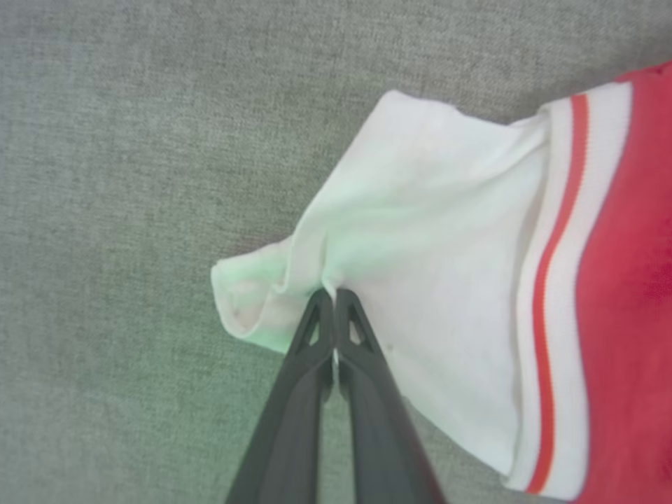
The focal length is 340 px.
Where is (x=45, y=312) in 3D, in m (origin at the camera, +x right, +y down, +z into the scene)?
(-0.098, 0.020, 0.114)

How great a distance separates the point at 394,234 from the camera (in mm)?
97

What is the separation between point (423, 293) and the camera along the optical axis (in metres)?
0.099

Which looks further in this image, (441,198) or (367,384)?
(441,198)

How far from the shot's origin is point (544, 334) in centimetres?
9.5

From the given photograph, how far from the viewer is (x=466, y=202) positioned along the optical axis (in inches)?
3.75

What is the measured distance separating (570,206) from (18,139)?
0.170 m

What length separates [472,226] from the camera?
96 millimetres

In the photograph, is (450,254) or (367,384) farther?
(450,254)

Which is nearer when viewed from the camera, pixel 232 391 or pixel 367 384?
pixel 367 384

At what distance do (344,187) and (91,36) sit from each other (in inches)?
3.70

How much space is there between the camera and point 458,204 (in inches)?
3.75

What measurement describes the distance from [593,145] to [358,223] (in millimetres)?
65

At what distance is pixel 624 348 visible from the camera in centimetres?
9.4

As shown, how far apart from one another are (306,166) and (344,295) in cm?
4.2

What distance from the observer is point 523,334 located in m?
0.096

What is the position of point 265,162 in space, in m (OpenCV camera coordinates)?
(-0.022, -0.028, 0.107)

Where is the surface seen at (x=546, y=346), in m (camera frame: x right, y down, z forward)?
(0.059, 0.026, 0.095)

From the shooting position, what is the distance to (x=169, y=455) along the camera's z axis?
120 millimetres

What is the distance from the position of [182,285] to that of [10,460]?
96 millimetres

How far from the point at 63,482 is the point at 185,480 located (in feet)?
0.151
